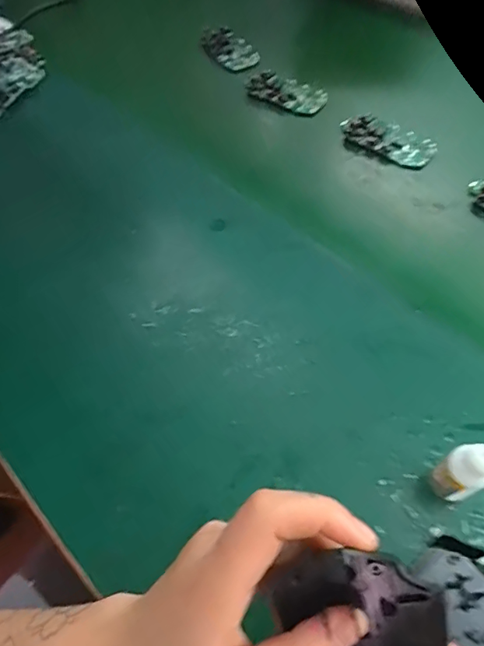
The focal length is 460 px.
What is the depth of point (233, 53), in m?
0.574
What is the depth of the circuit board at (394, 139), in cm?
47.7
